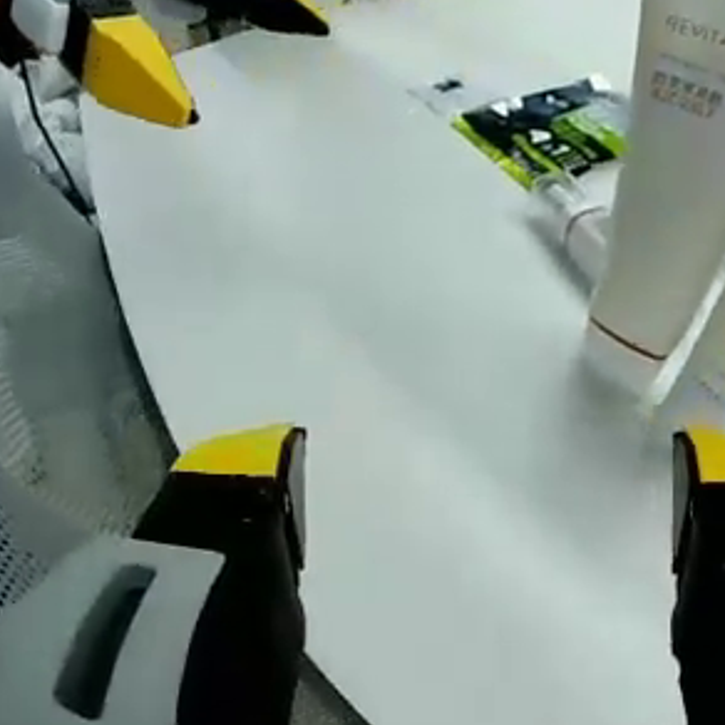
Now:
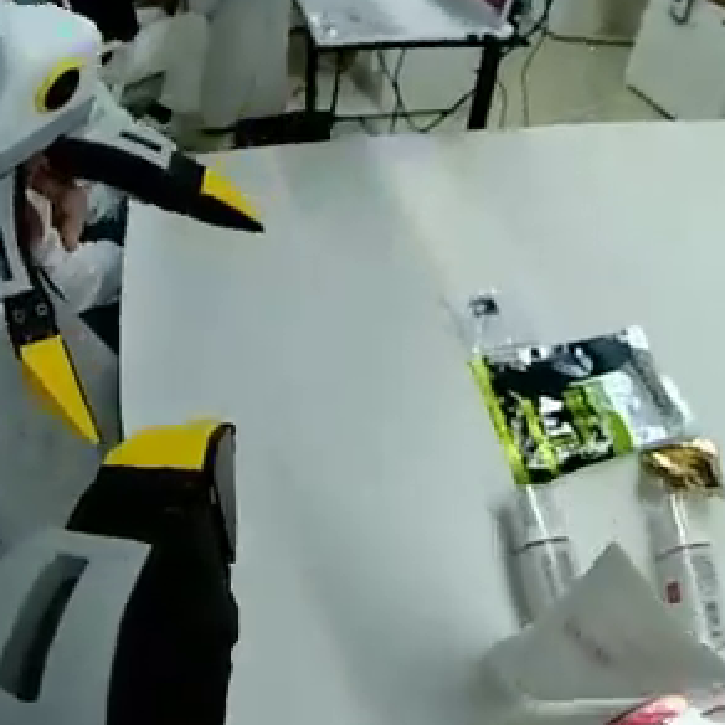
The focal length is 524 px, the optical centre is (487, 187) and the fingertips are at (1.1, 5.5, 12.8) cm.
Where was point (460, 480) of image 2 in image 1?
[477, 205]
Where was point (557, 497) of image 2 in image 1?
[579, 185]
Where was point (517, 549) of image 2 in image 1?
[558, 241]
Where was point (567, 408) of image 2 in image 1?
[557, 135]
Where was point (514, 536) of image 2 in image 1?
[551, 233]
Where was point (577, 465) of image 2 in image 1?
[585, 169]
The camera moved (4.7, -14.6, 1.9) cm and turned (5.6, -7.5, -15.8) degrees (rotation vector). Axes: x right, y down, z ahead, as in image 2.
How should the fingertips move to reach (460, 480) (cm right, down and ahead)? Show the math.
Match in image 1: (477, 205)
Lens distortion: too large to triangulate
Estimated depth ≈ 30.5 cm
Right of the camera ≈ -1.7 cm
Down from the camera ≈ 19.3 cm
Offset = (right, down, depth) - fingertips = (-1.7, 19.3, 30.5) - (1.1, 5.5, 12.8) = (-2.8, 13.8, 17.7) cm
Would closing now pinch that exact spot? no
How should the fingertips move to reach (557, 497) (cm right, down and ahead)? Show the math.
Match in image 1: (579, 185)
Lens distortion: too large to triangulate
Estimated depth ≈ 29.2 cm
Right of the camera ≈ 4.5 cm
Down from the camera ≈ 20.0 cm
Offset = (right, down, depth) - fingertips = (4.5, 20.0, 29.2) - (1.1, 5.5, 12.8) = (3.4, 14.5, 16.4) cm
Would closing now pinch that exact spot? no
